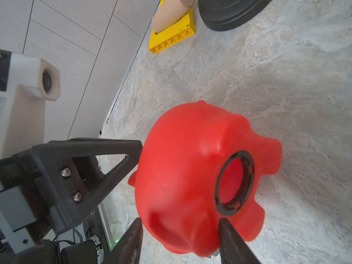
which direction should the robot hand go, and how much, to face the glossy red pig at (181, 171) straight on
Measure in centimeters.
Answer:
0.0 centimetres to the right and 3.8 centimetres up
